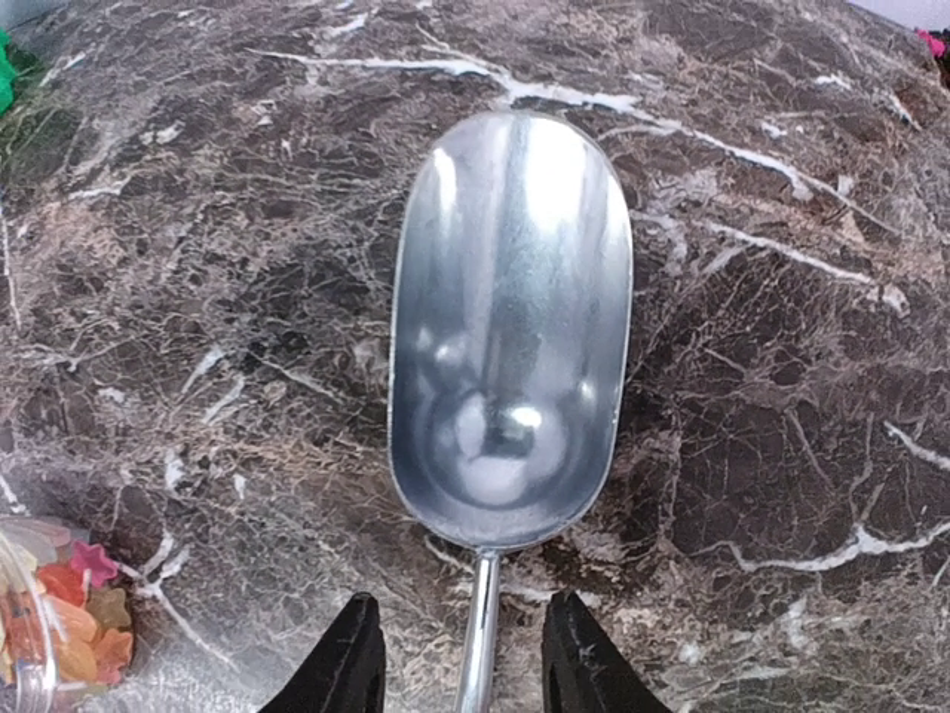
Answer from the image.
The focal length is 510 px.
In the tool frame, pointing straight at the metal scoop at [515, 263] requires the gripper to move up.
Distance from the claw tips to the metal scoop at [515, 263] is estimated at 8.0 centimeters.
